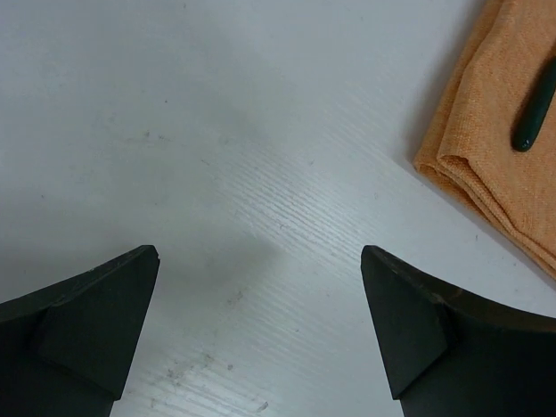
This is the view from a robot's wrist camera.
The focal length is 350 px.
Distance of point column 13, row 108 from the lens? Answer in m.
around 0.154 m
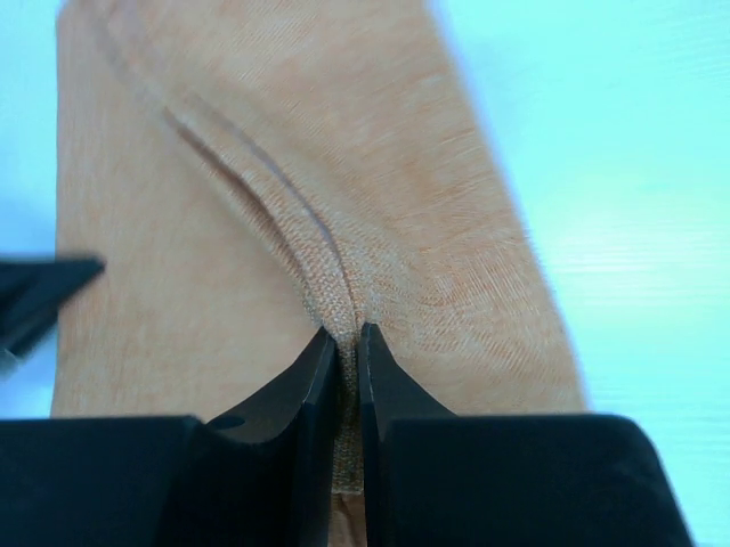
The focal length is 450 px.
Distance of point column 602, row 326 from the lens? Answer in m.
around 0.210 m
